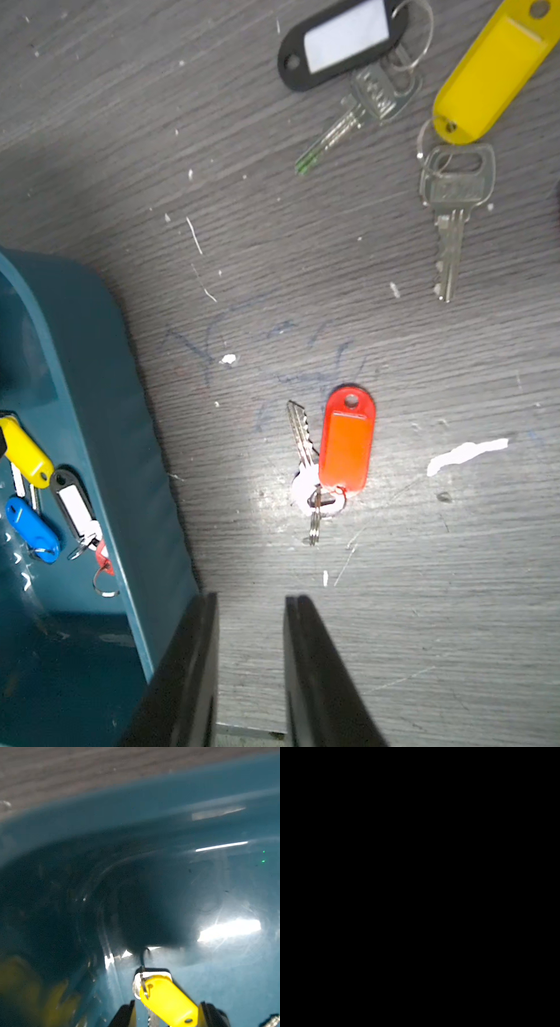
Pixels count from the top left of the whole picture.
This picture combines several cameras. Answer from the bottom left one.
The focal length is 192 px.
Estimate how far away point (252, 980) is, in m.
0.120
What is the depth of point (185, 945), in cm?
11.0
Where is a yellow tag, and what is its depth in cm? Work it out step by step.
Location: (169, 1002)
Edges: (158, 1016), (181, 991)
Apparent span = √((181 − 158)² + (1016 − 991)²) = 34 px
Actual span ≈ 2.1 cm
Distance from the camera = focal length × actual span / apparent span = 192 × 2.1 / 34 = 11.9 cm
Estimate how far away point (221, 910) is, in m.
0.103
